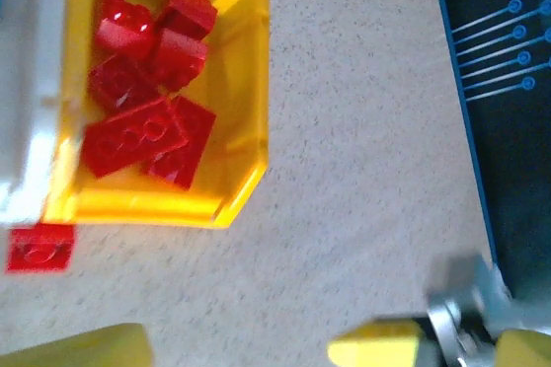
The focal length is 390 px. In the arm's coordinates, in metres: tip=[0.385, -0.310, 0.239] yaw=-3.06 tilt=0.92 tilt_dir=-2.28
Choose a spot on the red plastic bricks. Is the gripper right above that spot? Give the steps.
Red plastic bricks: at (133, 138)
Going straight down, the gripper lands at: (97, 285)
Error right in the image ≈ 0.005 m
Error up in the image ≈ 0.094 m
Image right, in the arm's axes = (cos(yaw), sin(yaw)) = (cos(-3.06), sin(-3.06)) = (-0.997, -0.082)
Image up, in the arm's axes = (-sin(yaw), cos(yaw)) = (0.082, -0.997)
Move = error right × image right + error up × image up = 0.005 × (-0.997, -0.082) + 0.094 × (0.082, -0.997) = (0.003, -0.094) m
New position = tip + move = (0.385, -0.310) + (0.003, -0.094) = (0.388, -0.404) m
Distance to move = √(0.003² + (-0.094)²) = 0.094 m
Lined up (within 0.02 m)? 0.094 ≥ 0.02, so no
